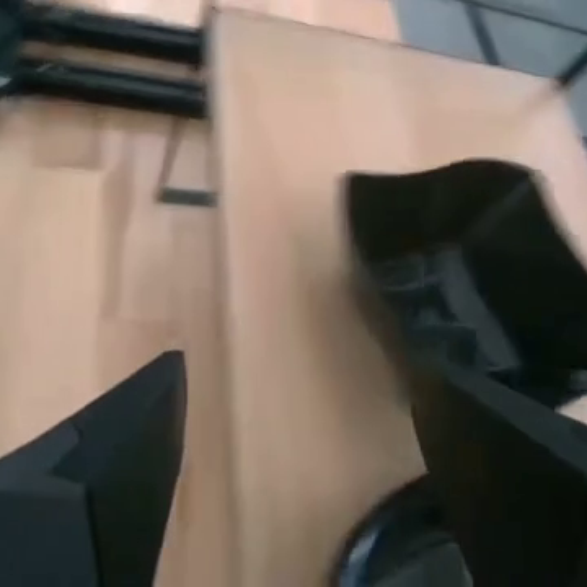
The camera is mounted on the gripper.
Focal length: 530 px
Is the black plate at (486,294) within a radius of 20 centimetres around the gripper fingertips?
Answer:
Yep
